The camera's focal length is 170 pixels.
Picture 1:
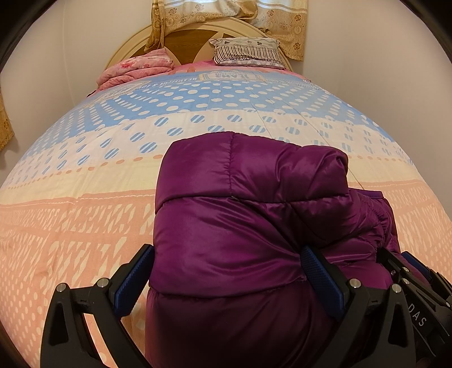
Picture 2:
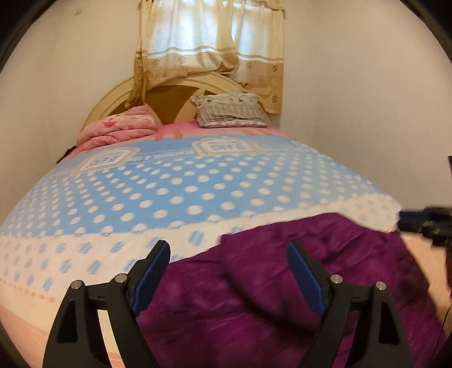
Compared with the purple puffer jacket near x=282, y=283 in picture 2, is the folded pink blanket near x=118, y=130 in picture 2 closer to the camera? no
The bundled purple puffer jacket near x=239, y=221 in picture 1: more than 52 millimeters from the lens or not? yes
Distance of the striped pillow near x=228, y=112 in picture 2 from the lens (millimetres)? I'd estimate 1221 millimeters.
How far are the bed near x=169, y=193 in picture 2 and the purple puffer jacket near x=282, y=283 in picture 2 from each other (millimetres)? The distance is about 332 millimeters.
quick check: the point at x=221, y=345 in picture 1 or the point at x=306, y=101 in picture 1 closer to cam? The point at x=221, y=345 in picture 1 is the nearer one.
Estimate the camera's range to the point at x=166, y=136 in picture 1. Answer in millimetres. Approximately 268 millimeters.
